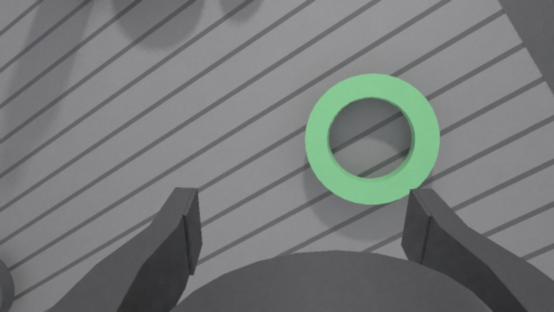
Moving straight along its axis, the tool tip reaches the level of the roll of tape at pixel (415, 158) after 18.7 cm.
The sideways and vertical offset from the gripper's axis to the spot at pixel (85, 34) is 21.5 cm to the left and 2.8 cm up.
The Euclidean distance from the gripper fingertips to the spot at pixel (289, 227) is 25.6 cm.
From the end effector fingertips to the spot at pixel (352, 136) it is 24.1 cm.
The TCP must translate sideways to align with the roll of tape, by 11.1 cm to the right.
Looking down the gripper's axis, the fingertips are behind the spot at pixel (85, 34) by 31.7 cm.
